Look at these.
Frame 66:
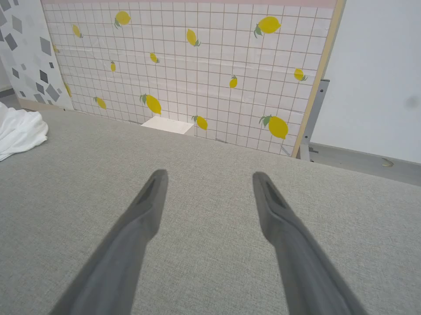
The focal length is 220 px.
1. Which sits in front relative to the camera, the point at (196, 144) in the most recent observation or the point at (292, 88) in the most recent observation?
the point at (196, 144) in the most recent observation
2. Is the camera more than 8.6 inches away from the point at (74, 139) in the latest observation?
yes
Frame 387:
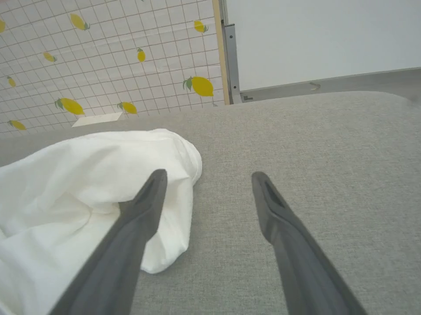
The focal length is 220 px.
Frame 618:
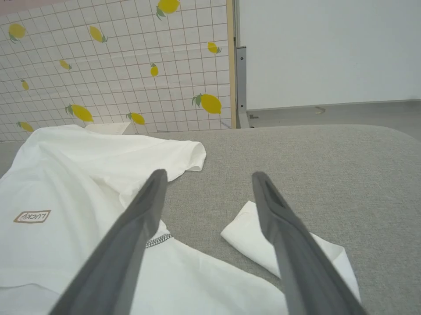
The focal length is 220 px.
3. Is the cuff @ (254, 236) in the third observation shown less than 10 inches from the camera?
yes
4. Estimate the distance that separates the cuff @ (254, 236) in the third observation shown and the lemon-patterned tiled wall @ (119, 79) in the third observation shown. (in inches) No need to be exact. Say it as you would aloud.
thirty-four inches
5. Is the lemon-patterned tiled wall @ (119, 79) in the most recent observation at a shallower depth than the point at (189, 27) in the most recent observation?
no
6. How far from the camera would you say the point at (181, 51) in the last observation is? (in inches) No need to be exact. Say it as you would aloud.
thirty inches
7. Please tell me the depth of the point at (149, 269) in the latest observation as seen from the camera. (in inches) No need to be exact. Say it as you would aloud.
eight inches
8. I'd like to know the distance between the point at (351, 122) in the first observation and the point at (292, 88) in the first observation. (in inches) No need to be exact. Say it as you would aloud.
fifteen inches
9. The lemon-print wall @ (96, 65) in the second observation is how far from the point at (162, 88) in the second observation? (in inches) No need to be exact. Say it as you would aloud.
ten inches
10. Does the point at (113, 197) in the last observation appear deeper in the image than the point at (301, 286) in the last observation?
yes
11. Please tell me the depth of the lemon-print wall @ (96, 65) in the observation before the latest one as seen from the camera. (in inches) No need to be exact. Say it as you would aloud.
thirty-two inches
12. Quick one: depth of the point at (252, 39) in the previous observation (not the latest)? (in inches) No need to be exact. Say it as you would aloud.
thirty-six inches
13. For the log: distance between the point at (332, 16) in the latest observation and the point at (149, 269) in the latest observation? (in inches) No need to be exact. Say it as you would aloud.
forty-two inches
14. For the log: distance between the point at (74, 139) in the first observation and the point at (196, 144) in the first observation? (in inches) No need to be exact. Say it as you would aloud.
ten inches
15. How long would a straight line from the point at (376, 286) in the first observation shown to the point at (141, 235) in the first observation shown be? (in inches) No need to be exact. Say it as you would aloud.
ten inches
